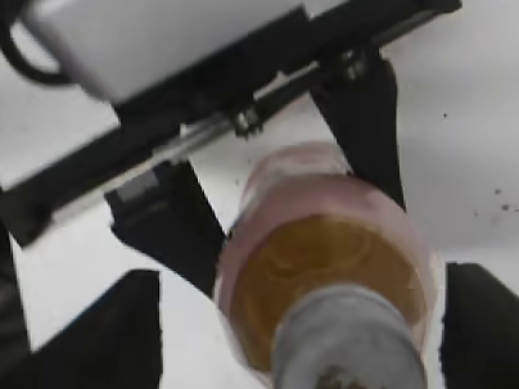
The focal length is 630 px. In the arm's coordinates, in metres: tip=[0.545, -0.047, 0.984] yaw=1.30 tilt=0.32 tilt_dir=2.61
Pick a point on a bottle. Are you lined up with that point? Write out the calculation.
Bottle: at (328, 252)
Spot straight below the gripper: (306, 315)
Offset right in the image ≈ 0.008 m
Offset up in the image ≈ 0.006 m
Image right, in the arm's axes = (cos(yaw), sin(yaw)) = (cos(1.30), sin(1.30)) = (0.267, 0.964)
Image up, in the arm's axes = (-sin(yaw), cos(yaw)) = (-0.964, 0.267)
Move = offset right × image right + offset up × image up = 0.008 × (0.267, 0.964) + 0.006 × (-0.964, 0.267) = (-0.004, 0.009) m
Goal = tip + move = (0.545, -0.047) + (-0.004, 0.009) = (0.541, -0.038) m
Distance to move = √((-0.004)² + 0.009²) = 0.010 m
Lined up (within 0.02 m)? 0.010 < 0.02, so yes
